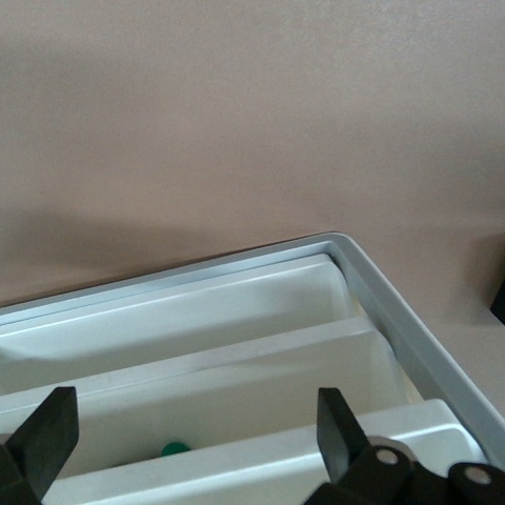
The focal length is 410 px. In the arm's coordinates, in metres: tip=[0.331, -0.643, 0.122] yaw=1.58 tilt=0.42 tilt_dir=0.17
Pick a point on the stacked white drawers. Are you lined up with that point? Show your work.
Stacked white drawers: at (167, 368)
Spot straight below the gripper: (193, 259)
Gap right in the image: about -0.015 m
Gap up in the image: about -0.020 m
Image right, in the arm's axes = (cos(yaw), sin(yaw)) = (cos(1.58), sin(1.58)) = (-0.009, 1.000)
Image up, in the arm's axes = (-sin(yaw), cos(yaw)) = (-1.000, -0.009)
Move = gap right * image right + gap up * image up = -0.015 * (-0.009, 1.000) + (-0.020) * (-1.000, -0.009) = (0.020, -0.015) m
Goal = tip + move = (0.331, -0.643) + (0.020, -0.015) = (0.351, -0.658) m
Length of the move = sqrt(0.020^2 + (-0.015)^2) = 0.025 m
Lined up (within 0.02 m)? 0.025 >= 0.02, so no
